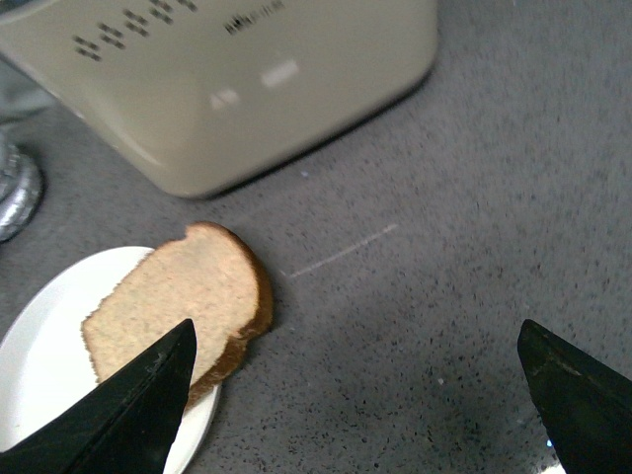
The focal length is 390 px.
hand lateral shift for the bread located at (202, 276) (centimetres; use signs: + is right) ... -8
